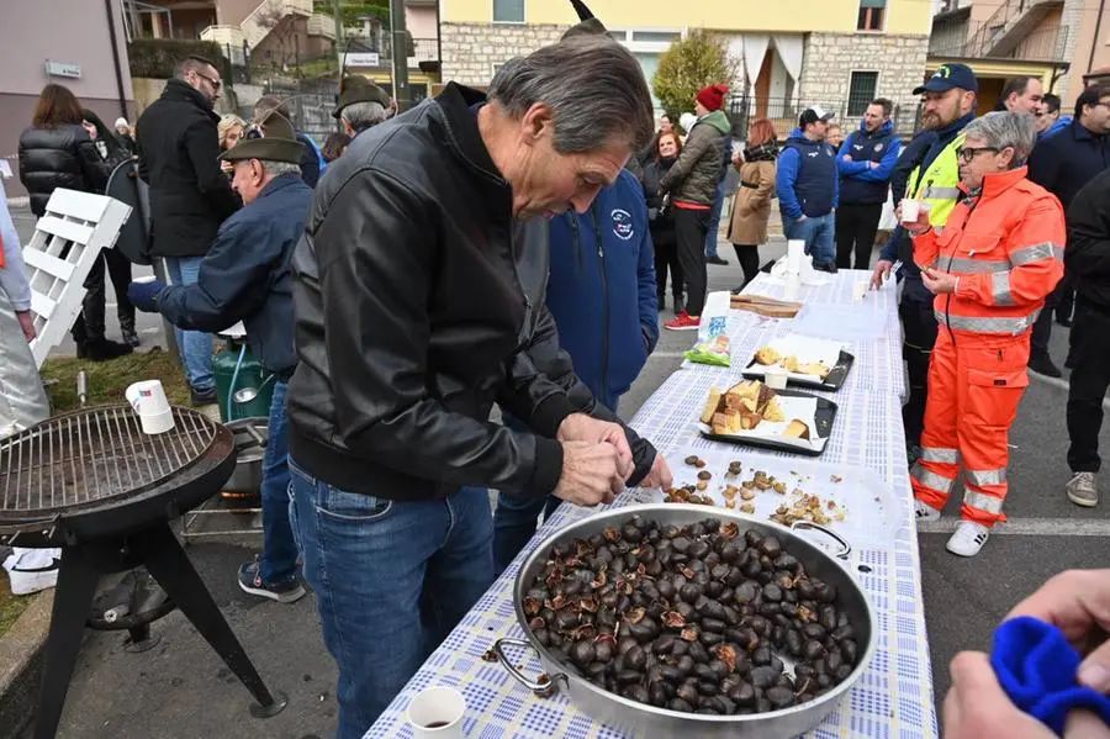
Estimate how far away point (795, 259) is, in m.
4.445
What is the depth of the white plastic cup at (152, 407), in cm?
234.0
